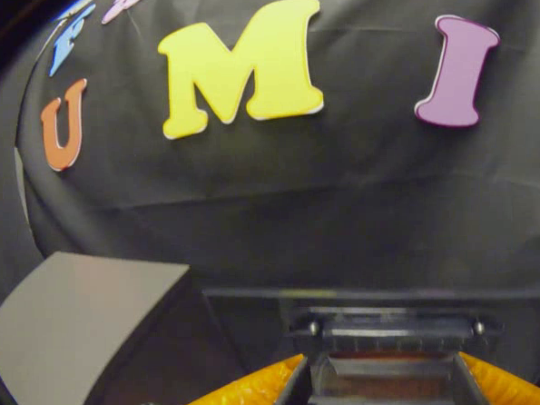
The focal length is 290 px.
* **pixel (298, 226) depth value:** 27 inches
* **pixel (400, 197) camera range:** 23 inches
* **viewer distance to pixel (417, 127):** 20 inches
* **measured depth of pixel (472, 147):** 19 inches
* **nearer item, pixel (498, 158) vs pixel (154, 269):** pixel (154, 269)
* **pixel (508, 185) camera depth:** 18 inches
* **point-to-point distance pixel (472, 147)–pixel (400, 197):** 8 inches
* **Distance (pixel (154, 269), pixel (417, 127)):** 21 inches
